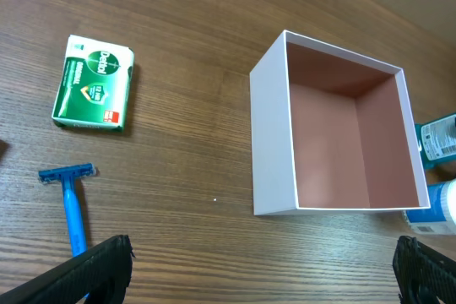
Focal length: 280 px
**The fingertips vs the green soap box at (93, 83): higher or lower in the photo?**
Lower.

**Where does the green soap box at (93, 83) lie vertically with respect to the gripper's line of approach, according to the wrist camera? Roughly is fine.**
19 millimetres up.

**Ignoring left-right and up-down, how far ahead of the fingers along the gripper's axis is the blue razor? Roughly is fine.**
116 millimetres.

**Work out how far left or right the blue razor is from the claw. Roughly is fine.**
163 millimetres to the left.

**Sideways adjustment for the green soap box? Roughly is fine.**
159 millimetres to the left.

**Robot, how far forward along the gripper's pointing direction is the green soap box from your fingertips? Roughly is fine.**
185 millimetres.

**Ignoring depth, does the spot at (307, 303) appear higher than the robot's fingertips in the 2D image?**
No.

